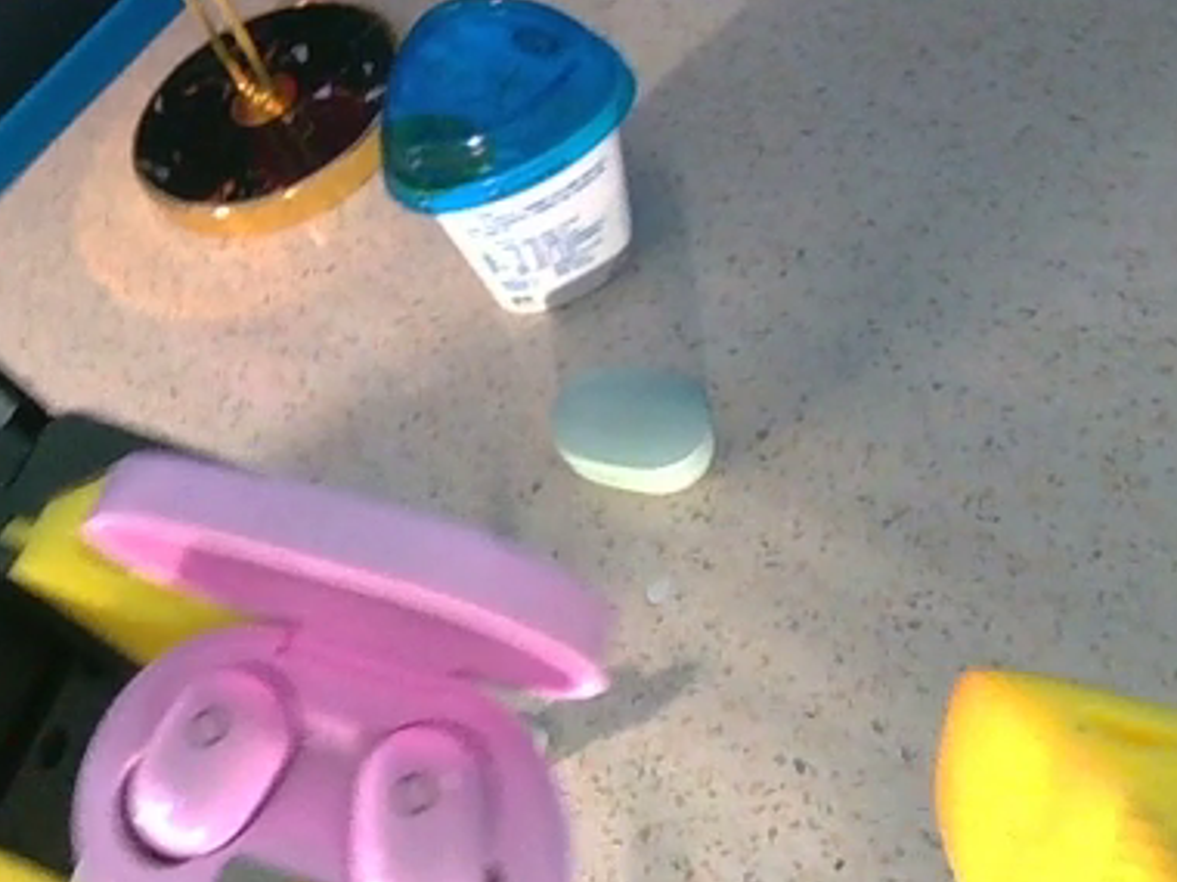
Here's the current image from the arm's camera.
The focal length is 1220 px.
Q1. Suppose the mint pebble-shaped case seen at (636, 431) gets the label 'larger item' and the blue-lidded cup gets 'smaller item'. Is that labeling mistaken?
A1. yes

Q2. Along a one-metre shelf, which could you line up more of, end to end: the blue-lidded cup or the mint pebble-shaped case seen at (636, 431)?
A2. the mint pebble-shaped case

